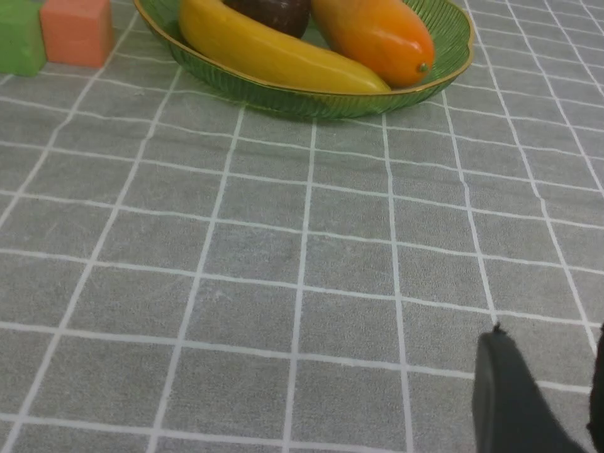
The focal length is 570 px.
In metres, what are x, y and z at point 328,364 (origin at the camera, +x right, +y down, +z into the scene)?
(0.011, 0.058, 0.240)

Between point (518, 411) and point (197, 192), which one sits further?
point (197, 192)

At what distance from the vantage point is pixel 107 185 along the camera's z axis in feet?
1.01

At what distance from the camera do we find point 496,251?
0.31 meters

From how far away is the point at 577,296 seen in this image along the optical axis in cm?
28.8

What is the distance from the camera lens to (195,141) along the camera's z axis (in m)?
0.34

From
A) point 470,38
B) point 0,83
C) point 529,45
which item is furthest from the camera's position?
point 529,45

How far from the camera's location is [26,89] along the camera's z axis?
363mm

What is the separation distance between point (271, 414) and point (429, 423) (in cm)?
6.3

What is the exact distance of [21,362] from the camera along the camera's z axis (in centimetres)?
22.7

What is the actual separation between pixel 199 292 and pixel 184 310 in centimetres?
1.2

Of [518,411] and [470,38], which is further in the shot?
[470,38]

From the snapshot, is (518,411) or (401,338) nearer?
(518,411)

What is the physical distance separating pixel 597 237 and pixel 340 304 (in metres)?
0.17

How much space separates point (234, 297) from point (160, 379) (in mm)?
50

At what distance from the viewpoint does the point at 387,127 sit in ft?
1.26

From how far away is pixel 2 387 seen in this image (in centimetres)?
21.9

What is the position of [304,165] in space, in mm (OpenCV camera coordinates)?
(1, -37, 342)

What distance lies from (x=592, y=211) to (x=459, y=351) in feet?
0.51

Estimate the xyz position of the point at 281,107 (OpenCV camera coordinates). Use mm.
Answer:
(-13, -75, 363)

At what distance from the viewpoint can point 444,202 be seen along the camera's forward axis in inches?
13.06

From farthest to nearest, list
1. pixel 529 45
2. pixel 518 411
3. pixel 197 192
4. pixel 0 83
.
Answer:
1. pixel 529 45
2. pixel 0 83
3. pixel 197 192
4. pixel 518 411

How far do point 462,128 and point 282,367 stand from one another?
237 mm
